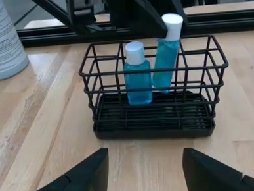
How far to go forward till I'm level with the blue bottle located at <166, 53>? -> around 14.4 cm
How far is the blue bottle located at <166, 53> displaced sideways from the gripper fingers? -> 3.5 cm to the right
